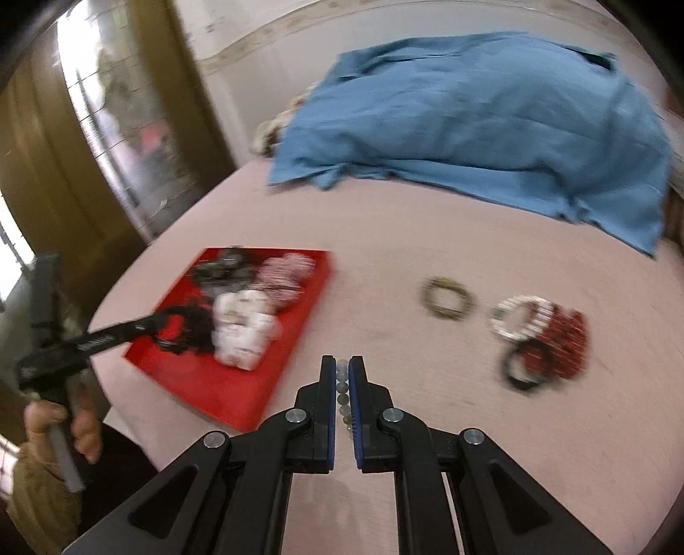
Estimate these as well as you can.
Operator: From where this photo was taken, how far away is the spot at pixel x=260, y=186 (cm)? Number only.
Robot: 64
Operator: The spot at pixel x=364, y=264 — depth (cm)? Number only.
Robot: 35
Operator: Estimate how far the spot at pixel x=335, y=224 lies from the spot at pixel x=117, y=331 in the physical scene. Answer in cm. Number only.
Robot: 36
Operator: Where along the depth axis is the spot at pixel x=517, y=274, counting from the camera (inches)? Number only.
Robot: 11
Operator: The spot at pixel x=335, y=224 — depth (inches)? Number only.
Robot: 17
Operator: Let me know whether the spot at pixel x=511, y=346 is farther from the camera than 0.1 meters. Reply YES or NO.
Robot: YES
